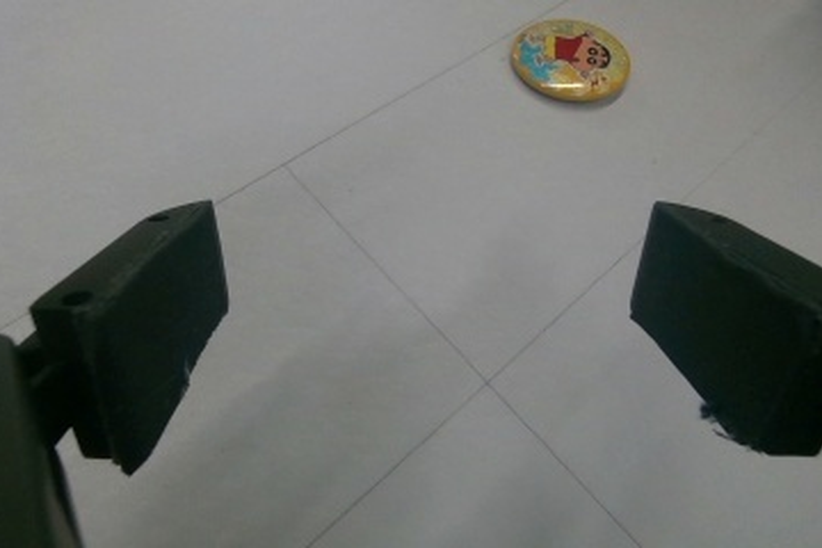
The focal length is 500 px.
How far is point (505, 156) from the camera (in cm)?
16.7
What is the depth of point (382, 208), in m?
0.154
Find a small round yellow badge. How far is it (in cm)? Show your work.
Position in the image: (569, 58)
Endpoints: (512, 60), (629, 60)
Size in pixels = 629 - 512 = 117 px
Real size ~ 4.4 cm
Distance from the camera = focal length * real size / size in pixels = 500 * 4.4 / 117 = 18.8 cm
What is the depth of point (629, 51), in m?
0.195
